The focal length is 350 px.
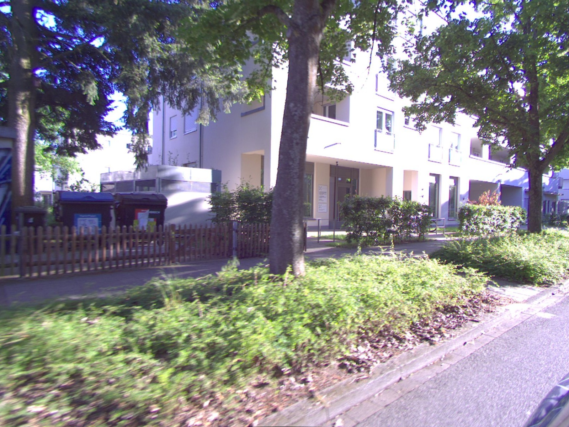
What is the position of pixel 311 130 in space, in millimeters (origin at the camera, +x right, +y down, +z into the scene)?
(364, -1071, 4694)

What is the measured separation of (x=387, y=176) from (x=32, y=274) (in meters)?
18.0

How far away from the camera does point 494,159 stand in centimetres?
2945

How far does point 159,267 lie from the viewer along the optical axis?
6.95 meters

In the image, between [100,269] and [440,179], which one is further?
[440,179]

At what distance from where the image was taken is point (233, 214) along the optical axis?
348 inches

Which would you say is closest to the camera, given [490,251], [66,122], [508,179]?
[490,251]

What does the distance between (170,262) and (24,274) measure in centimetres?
246

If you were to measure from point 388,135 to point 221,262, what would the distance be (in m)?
14.8

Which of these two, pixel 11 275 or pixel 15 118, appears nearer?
pixel 11 275

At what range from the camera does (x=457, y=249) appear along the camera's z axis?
28.8 ft

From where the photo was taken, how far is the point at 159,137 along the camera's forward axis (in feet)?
78.5

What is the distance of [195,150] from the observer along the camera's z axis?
1972 centimetres

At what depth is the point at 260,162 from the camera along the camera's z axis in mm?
16807

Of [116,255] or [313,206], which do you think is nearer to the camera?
[116,255]

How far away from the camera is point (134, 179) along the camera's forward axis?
13.5 meters

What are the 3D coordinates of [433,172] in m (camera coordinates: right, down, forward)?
(9.84, -2.59, 23.29)

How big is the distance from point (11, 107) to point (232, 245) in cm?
830

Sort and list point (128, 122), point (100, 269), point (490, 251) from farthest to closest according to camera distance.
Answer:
point (128, 122) → point (490, 251) → point (100, 269)

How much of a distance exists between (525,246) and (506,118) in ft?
12.6

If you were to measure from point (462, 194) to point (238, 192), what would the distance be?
2193cm

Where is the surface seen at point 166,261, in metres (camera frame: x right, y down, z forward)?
(-2.44, 0.94, 7.29)

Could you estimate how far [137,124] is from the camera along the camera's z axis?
10.7 meters
